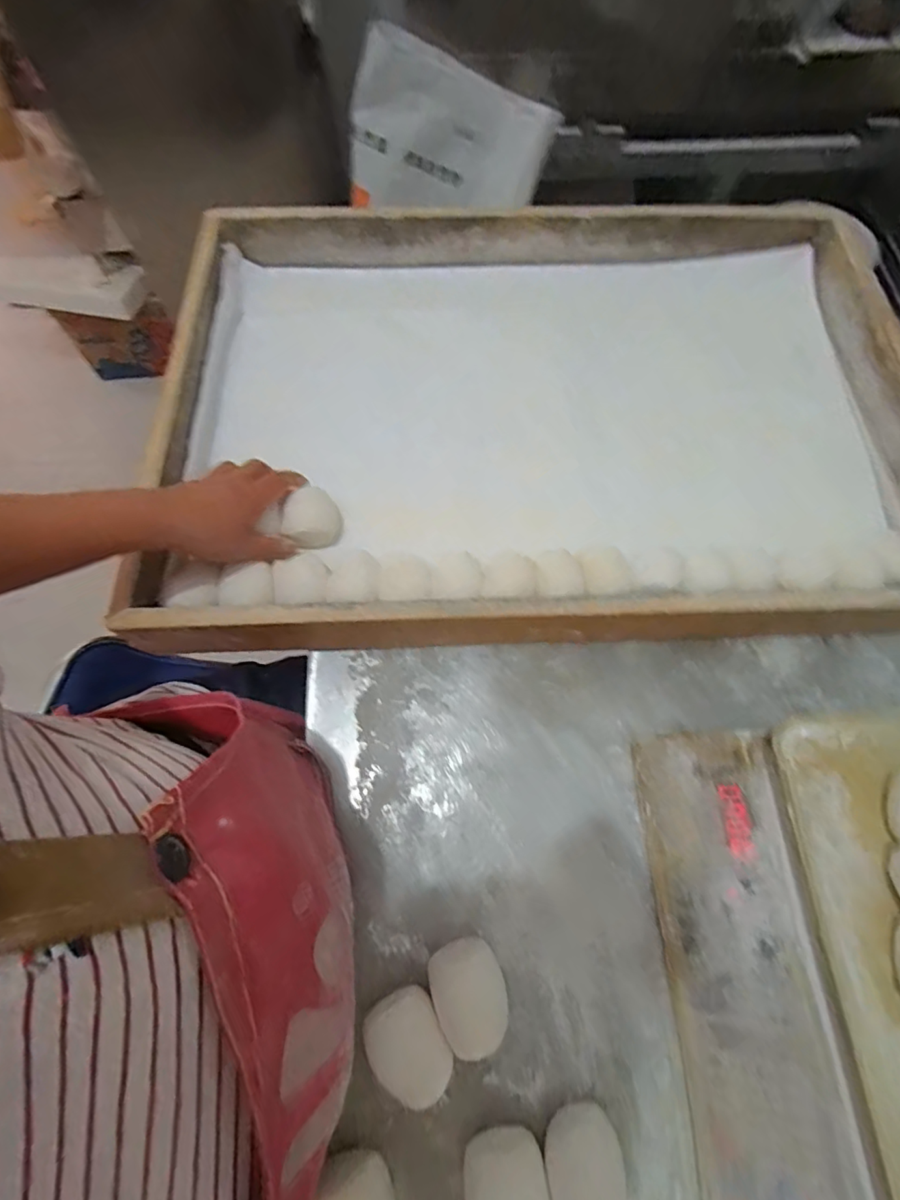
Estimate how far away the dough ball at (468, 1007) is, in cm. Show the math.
Edges: (452, 941), (486, 1059)
Actual size ~ 9.2 cm
Size in pixels = sqrt((486 - 452)**2 + (1059 - 941)**2) = 123 px
Focal length ~ 520 px
Depth = focal length * actual size / size in pixels = 520 * 9.2 / 123 = 38.9 cm
